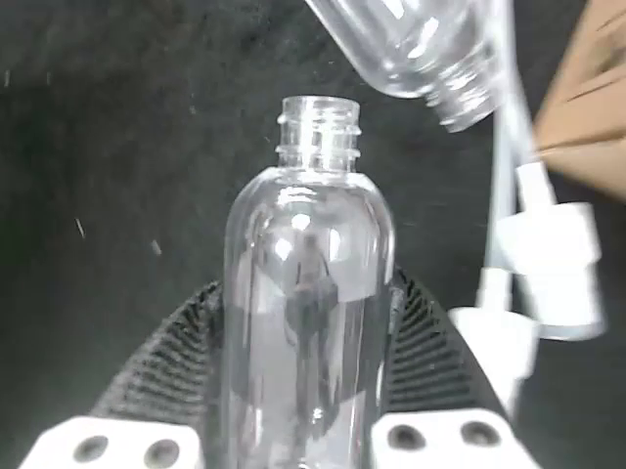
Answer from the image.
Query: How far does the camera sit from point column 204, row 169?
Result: Looks like 15.6 centimeters.
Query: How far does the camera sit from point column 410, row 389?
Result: Looks like 10.6 centimeters.
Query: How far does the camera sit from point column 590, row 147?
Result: Looks like 11.9 centimeters.
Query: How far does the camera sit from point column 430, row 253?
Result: Looks like 16.1 centimeters.
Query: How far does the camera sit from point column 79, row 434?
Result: Looks like 8.8 centimeters.
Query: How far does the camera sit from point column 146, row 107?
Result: Looks like 15.4 centimeters.
